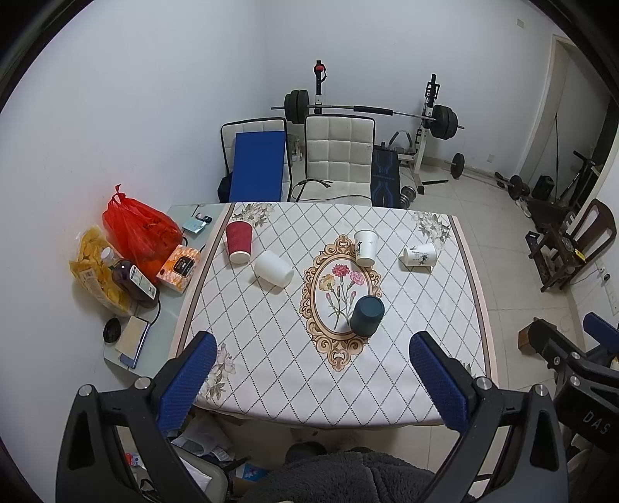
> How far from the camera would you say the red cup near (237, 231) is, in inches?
It's roughly 26.7 inches from the lens.
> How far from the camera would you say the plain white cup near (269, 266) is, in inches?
It's roughly 24.2 inches from the lens.
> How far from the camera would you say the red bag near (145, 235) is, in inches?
It's roughly 23.9 inches from the lens.
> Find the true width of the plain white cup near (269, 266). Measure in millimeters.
70 millimeters wide.
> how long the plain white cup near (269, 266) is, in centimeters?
Estimated 10.6 centimeters.
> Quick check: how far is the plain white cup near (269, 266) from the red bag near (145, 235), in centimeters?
Around 42.0 centimeters, point to point.
